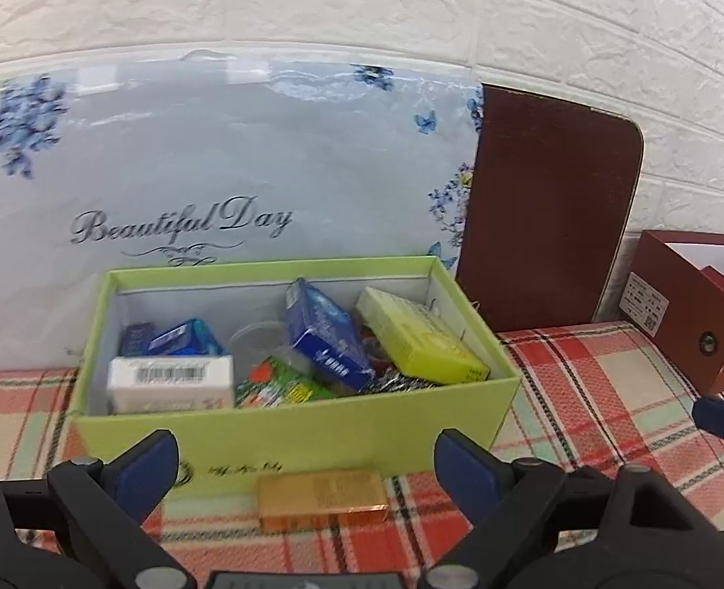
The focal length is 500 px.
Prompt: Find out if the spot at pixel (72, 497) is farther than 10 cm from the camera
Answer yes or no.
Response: No.

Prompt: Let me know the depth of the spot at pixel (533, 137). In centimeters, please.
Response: 40.6 cm.

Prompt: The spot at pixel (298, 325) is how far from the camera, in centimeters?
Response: 32.2 cm.

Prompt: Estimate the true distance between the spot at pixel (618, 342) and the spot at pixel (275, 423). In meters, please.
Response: 0.417 m.

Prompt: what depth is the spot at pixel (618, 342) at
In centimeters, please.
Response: 50.7 cm.

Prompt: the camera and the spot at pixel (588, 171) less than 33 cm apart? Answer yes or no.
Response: No.

